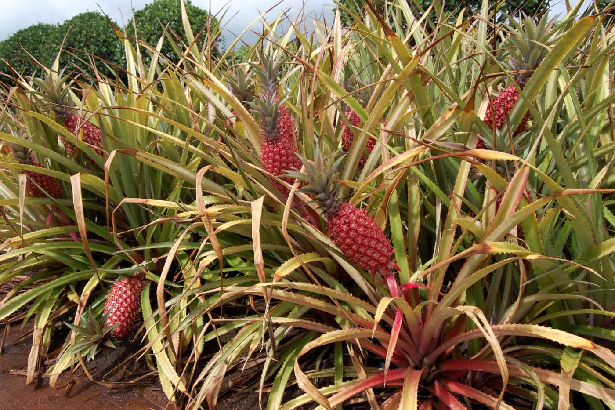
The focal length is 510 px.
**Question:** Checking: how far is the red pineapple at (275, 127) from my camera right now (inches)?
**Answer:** 43.3 inches

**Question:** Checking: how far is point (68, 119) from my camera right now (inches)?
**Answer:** 60.3 inches

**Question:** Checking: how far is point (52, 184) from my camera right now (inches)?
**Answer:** 62.8 inches

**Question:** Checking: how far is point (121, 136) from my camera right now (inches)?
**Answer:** 63.8 inches

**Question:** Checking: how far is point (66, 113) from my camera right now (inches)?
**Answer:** 59.9 inches

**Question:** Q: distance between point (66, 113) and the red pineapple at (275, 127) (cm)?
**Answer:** 78.1 centimetres

